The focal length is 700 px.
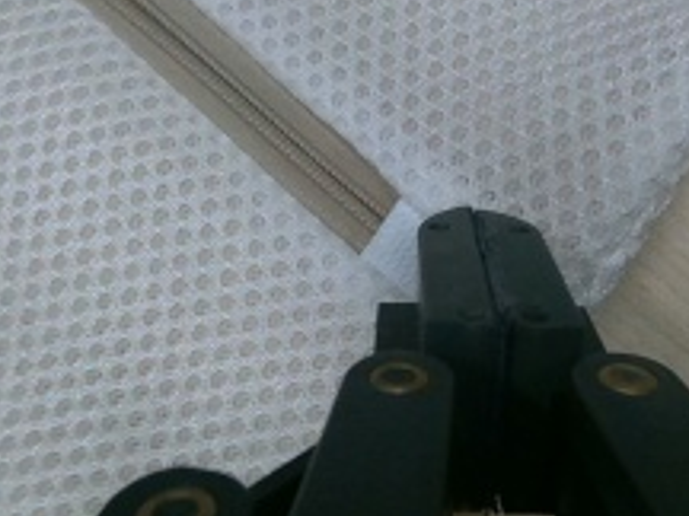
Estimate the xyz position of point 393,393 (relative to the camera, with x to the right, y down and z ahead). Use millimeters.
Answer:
(5, 13, 67)

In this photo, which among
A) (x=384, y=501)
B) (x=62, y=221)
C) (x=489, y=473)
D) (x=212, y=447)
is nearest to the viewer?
(x=384, y=501)

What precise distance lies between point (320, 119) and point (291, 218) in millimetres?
18

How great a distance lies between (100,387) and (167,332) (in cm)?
1.4

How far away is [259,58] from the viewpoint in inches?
4.95

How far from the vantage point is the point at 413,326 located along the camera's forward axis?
0.083m

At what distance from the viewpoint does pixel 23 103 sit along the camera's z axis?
135 millimetres

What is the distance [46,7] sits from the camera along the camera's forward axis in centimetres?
13.8

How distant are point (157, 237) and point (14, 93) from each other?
0.042m

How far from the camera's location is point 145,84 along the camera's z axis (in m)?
0.130

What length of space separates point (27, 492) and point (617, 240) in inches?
4.14

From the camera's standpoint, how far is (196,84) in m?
0.128

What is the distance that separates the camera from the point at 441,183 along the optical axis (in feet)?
0.369

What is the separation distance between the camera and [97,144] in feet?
0.426

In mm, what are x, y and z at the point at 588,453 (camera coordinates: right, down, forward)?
(22, 18, 62)

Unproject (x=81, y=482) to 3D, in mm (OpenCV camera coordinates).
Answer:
(-43, 37, 120)

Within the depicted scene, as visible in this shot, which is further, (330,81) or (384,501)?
(330,81)

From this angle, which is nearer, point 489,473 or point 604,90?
point 489,473

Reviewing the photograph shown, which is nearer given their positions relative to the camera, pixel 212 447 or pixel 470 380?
pixel 470 380

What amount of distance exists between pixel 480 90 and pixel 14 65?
89mm

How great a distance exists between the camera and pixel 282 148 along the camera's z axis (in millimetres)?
122

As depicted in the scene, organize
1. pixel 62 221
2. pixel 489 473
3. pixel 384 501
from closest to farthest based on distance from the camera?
1. pixel 384 501
2. pixel 489 473
3. pixel 62 221
